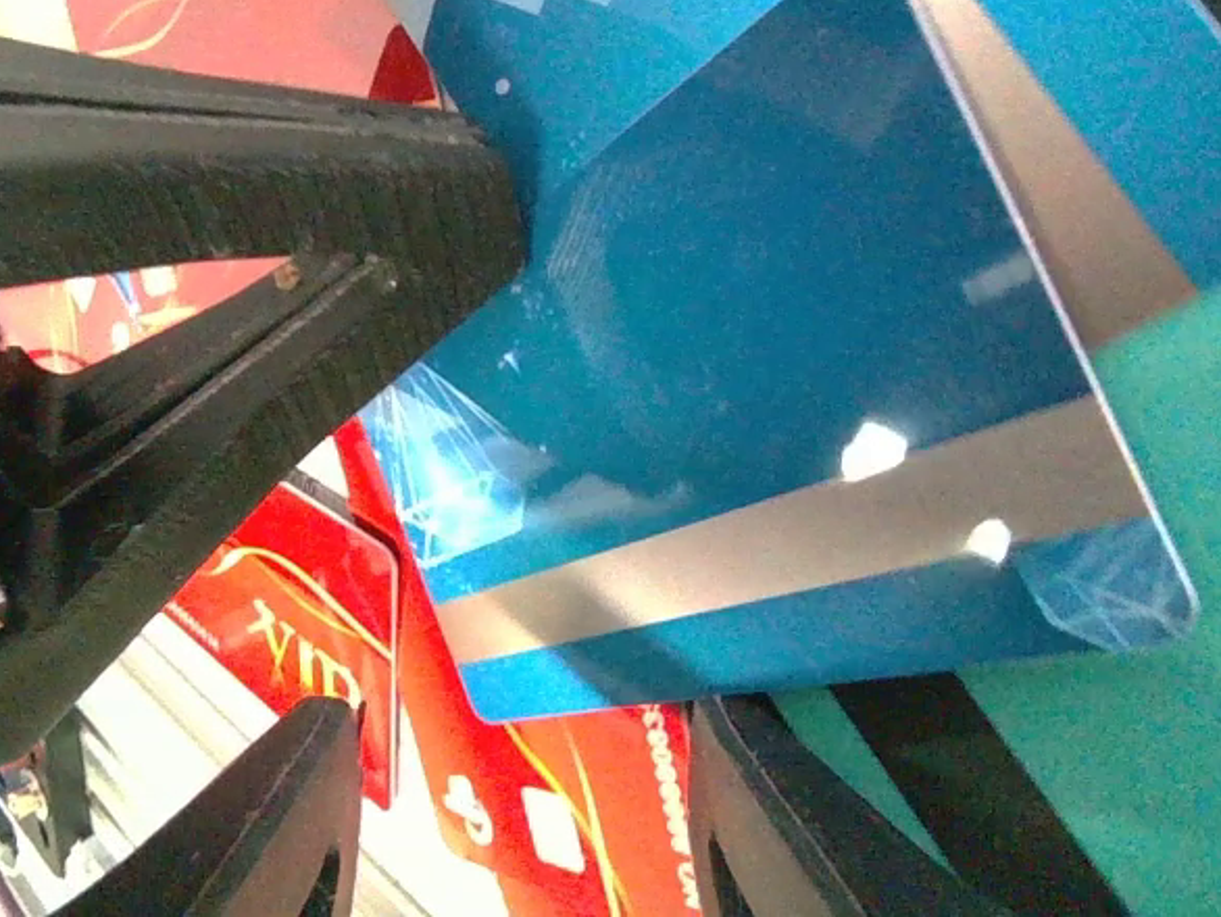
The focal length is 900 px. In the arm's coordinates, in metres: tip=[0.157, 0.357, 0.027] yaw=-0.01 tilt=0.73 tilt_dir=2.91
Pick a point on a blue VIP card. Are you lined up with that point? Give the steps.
Blue VIP card: pixel (761, 469)
Spot straight below the gripper: (617, 684)
Error right in the picture ≈ 0.017 m
Error up in the picture ≈ 0.031 m
Picture right, in the arm's axes = (cos(yaw), sin(yaw)) = (cos(-0.01), sin(-0.01)) = (1.000, -0.010)
Picture up, in the arm's axes = (-sin(yaw), cos(yaw)) = (0.010, 1.000)
Move = error right * picture right + error up * picture up = 0.017 * (1.000, -0.010) + 0.031 * (0.010, 1.000) = (0.017, 0.031) m
Target = tip + move = (0.157, 0.357) + (0.017, 0.031) = (0.174, 0.388) m
Length of the move = sqrt(0.017^2 + 0.031^2) = 0.035 m
Lined up (within 0.02 m)? 0.035 >= 0.02, so no
